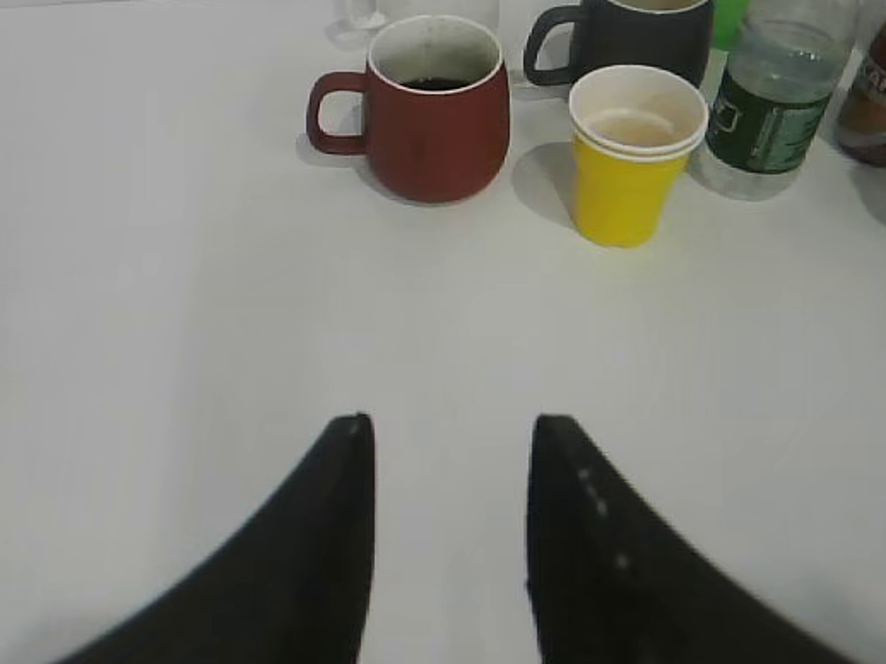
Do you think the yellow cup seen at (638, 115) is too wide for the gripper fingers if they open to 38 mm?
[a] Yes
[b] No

a

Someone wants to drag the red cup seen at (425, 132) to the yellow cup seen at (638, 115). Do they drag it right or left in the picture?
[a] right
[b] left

a

